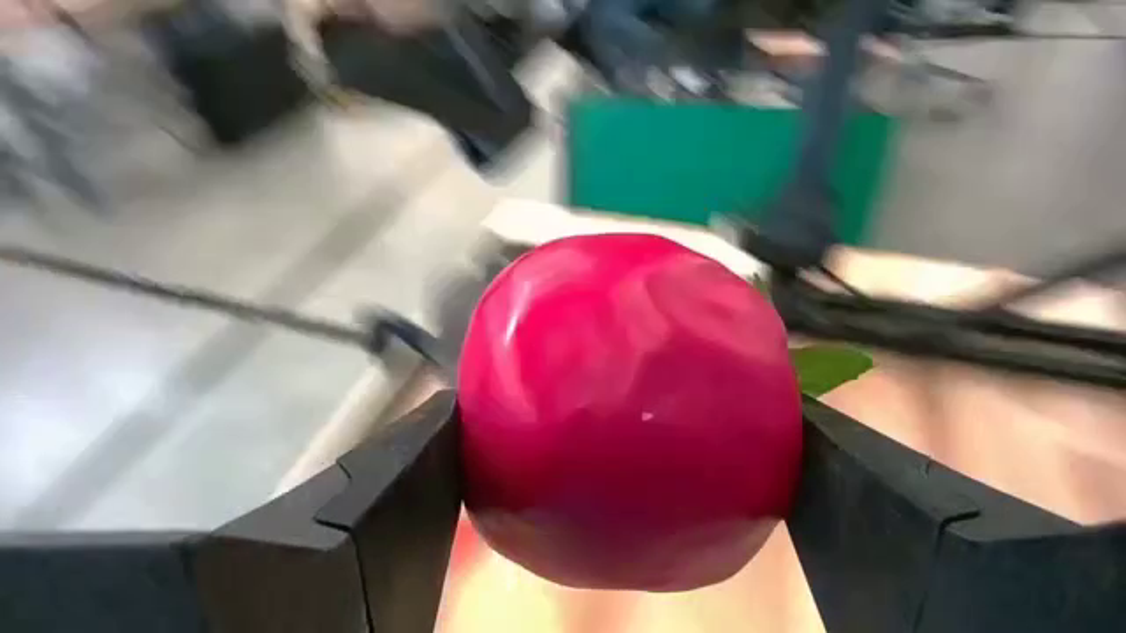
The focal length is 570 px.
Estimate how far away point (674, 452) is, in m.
0.084
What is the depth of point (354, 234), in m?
2.566
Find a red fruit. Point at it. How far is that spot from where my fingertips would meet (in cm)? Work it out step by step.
Where the fingertips would meet: pixel (619, 421), depth: about 11.0 cm
Red fruit: pixel (630, 401), depth: about 8.4 cm
Ahead = object depth - fingertip depth = 8.4 - 11.0 = -2.6 cm
Right of the fingertips: about -0.1 cm
Down from the fingertips: about -0.7 cm
Straight-line distance = sqrt(ahead^2 + right^2 + down^2) = sqrt((-2.6)^2 + (-0.1)^2 + (-0.7)^2) = 2.7 cm
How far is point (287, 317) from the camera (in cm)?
215.0
